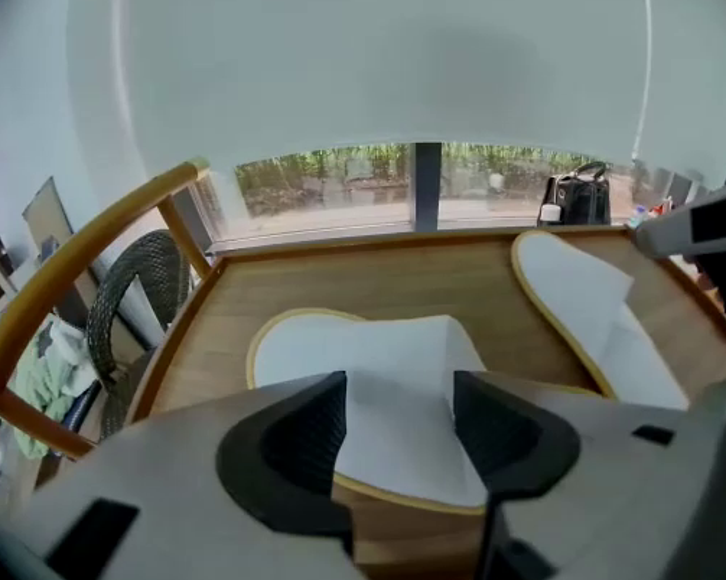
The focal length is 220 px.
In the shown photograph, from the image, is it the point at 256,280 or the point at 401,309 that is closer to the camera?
the point at 401,309

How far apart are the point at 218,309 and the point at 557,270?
1.205 feet

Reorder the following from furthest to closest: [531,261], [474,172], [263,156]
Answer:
[474,172] → [263,156] → [531,261]

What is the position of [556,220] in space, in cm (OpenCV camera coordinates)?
(62.0, -21.7, 51.4)

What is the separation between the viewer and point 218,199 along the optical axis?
2.972 ft

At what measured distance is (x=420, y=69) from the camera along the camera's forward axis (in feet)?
1.138

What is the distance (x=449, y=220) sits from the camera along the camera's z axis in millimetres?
780

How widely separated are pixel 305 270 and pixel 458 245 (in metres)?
0.181

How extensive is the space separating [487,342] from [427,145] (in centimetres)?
56.6

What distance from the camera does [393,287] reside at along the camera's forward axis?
0.694 ft

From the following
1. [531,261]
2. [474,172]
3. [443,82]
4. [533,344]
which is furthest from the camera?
[474,172]

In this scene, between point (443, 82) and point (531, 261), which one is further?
point (443, 82)

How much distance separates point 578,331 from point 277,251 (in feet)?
1.067

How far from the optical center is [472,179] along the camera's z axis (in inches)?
31.33

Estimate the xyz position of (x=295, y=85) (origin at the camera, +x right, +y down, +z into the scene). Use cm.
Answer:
(-18.4, -47.8, 39.2)

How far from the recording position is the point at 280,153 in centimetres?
50.8

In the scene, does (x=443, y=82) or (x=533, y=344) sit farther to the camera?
(x=443, y=82)

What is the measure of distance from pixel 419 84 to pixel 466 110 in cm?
13.7

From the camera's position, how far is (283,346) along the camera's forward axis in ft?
0.537

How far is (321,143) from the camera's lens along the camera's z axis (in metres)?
0.487

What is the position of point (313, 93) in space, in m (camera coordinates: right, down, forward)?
(-0.137, -0.463, 0.404)

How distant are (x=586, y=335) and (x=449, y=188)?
0.884 metres

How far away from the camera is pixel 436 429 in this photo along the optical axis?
10.1 cm
